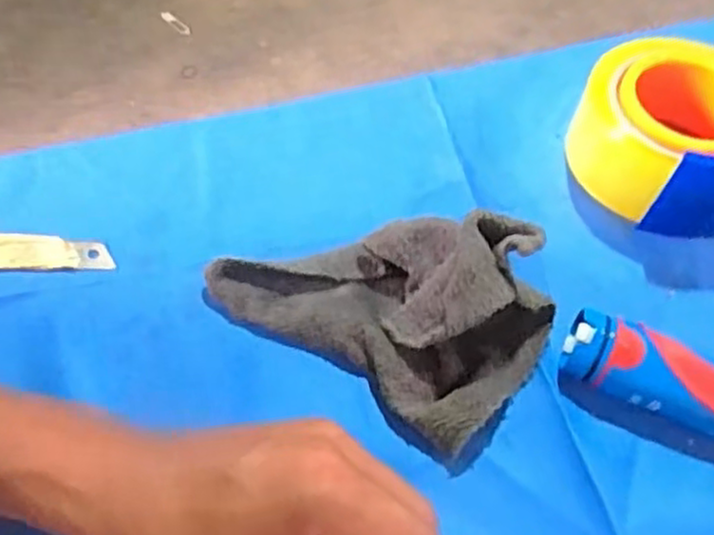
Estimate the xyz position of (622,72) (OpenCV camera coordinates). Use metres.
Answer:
(0.141, -0.104, 0.402)

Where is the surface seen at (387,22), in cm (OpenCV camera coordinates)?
(5.8, -48.3, 144.9)

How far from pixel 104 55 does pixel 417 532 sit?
1.278m

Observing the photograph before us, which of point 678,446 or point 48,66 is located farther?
point 48,66

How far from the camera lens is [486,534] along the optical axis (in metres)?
0.315

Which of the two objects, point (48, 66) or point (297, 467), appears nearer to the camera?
point (297, 467)

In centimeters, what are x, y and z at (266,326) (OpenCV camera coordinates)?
(-4.4, 2.9, 35.1)

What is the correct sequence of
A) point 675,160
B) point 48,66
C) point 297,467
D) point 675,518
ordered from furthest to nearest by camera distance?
point 48,66, point 675,160, point 675,518, point 297,467

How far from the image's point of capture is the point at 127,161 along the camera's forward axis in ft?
1.319

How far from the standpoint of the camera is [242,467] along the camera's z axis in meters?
0.246

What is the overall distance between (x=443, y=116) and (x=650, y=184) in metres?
0.122

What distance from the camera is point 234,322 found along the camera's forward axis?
35.6cm

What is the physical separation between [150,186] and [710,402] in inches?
11.70

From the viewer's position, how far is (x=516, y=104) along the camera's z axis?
451mm

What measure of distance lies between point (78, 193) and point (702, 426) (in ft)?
1.083

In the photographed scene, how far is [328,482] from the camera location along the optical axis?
9.60 inches

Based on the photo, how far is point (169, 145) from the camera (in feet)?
1.348

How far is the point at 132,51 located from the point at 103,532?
1240 millimetres

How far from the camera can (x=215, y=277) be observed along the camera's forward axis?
0.354m

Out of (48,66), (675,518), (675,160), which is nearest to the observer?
(675,518)

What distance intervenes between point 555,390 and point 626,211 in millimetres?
115

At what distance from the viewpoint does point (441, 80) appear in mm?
458

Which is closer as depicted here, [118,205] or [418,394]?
[418,394]
